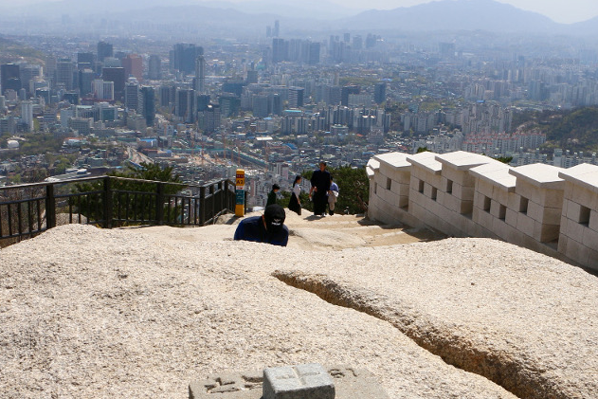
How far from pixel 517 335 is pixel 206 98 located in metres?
68.6

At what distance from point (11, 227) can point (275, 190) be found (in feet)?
16.7

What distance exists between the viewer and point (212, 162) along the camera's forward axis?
38.3 meters

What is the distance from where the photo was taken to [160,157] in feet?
121

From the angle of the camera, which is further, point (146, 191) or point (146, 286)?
point (146, 191)

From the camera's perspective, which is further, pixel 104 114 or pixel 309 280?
pixel 104 114

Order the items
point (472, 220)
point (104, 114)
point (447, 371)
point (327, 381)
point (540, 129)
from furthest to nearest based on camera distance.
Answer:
1. point (104, 114)
2. point (540, 129)
3. point (472, 220)
4. point (447, 371)
5. point (327, 381)

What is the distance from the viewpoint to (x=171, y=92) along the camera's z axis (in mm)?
71994

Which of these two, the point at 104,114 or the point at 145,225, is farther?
the point at 104,114

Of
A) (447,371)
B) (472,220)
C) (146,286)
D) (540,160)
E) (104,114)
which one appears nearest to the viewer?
(447,371)

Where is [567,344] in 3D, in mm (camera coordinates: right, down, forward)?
(1707, 922, 4867)

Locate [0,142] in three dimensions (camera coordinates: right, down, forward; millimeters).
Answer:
(-14435, -2711, 38176)

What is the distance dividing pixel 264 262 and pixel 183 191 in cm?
1061

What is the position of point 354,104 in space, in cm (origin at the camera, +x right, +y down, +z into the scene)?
(530, -888, 7422)

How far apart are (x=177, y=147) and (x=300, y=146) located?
7641 millimetres

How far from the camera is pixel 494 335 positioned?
16.4 ft

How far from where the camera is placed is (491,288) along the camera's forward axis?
6.11m

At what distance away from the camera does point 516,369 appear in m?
4.67

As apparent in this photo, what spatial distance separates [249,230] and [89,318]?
10.5 feet

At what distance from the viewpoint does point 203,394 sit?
3.56 metres

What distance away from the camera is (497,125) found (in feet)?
163

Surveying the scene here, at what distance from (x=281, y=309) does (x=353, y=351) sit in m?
0.78

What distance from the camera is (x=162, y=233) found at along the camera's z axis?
10.8m
